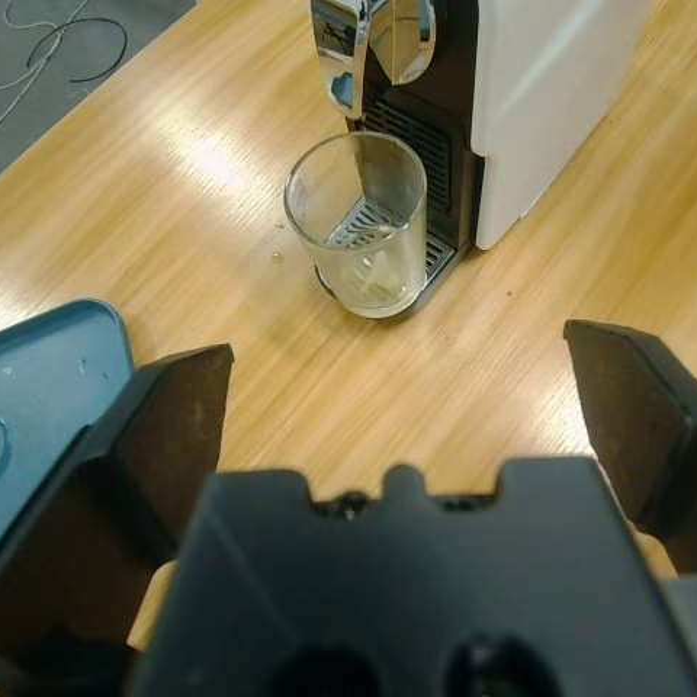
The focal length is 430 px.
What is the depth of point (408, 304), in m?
0.295
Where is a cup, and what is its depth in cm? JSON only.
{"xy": [371, 214], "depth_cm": 30.8}
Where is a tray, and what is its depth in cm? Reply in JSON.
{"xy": [9, 398], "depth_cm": 32.0}
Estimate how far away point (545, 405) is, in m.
0.283
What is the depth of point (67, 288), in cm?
34.6
